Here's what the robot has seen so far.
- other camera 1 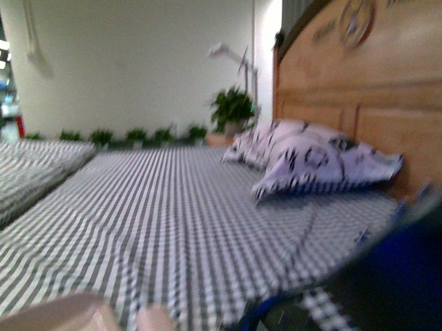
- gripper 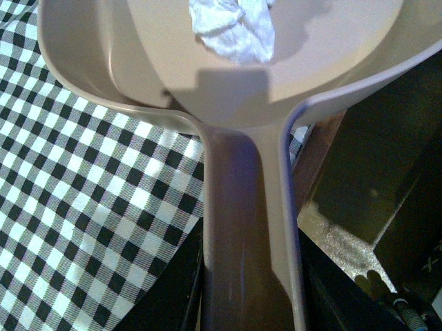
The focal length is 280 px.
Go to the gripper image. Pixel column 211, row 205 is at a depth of 8.7cm.
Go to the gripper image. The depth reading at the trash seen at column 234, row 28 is 17.3cm.
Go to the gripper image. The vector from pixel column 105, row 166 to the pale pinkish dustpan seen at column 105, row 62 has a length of 7.3cm.
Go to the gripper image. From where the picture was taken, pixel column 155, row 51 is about 18.9cm away.
